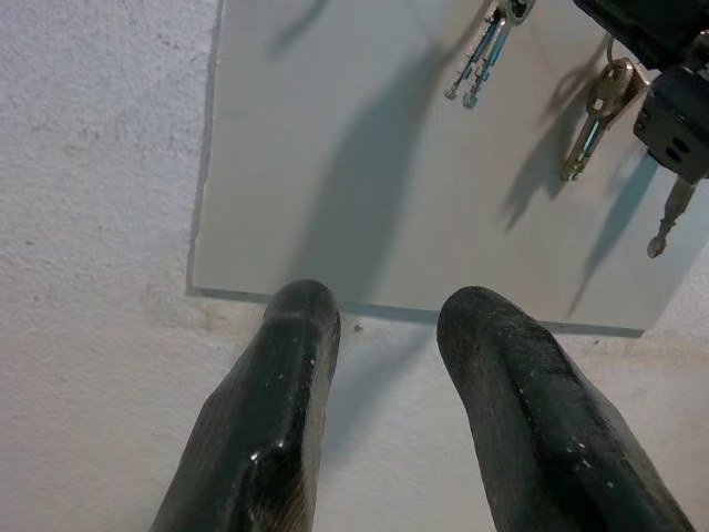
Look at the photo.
Operator: Pick the nearer of pixel (370, 84) and pixel (187, 380).
Robot: That would be pixel (370, 84).
Operator: How far away does pixel (330, 344) sit from the point where this was shot?
Robot: Somewhere near 3.5 inches.
Operator: I need to know if pixel (225, 251) is closer than 20 inches to the camera. Answer yes or no.
Robot: yes
